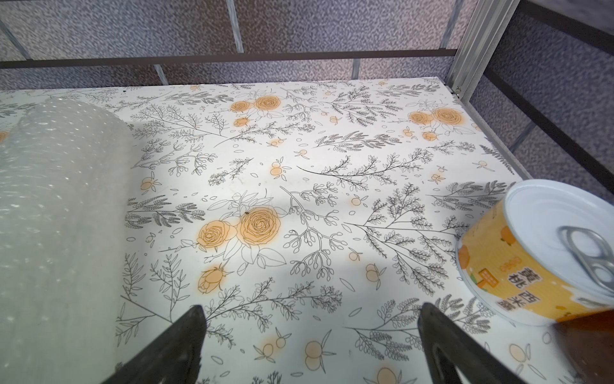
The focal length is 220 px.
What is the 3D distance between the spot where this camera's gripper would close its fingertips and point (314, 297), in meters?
0.069

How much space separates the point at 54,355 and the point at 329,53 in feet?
1.479

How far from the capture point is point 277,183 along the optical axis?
9.04 inches

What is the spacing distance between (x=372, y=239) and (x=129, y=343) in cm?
19.0

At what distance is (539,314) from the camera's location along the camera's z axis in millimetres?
136

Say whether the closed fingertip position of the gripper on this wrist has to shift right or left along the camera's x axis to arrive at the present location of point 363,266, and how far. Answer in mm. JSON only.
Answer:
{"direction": "right", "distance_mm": 43}

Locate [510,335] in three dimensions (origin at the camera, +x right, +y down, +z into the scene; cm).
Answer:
(13.6, 8.9, 14.5)

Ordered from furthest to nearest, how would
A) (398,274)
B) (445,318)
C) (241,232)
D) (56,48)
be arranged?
(56,48) > (241,232) > (398,274) > (445,318)

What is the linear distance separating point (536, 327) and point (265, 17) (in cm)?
46.7

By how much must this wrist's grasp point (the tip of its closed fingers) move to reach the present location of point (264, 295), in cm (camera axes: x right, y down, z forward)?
(-3.5, 2.1, 6.6)

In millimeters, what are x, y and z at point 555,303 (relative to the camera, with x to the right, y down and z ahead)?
(145, 60, 126)

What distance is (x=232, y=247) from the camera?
18.5cm

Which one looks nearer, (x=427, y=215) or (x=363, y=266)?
(x=363, y=266)

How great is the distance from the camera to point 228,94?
0.349 metres

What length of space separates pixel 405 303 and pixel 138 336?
0.188 meters

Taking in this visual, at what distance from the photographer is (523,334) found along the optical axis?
145 millimetres

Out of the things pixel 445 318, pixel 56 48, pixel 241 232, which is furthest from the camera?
pixel 56 48

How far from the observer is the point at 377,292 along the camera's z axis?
163 mm

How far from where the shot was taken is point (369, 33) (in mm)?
371

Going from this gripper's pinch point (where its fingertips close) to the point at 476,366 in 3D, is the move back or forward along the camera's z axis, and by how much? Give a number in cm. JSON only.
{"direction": "back", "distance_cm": 3.1}

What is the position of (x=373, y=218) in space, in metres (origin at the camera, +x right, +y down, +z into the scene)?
(0.061, 0.022, 0.203)

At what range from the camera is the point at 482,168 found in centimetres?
24.3

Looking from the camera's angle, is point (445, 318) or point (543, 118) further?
point (543, 118)

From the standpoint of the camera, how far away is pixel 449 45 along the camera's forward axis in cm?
39.0

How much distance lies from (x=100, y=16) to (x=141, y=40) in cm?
5.4

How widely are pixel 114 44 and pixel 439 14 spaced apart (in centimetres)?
54.8
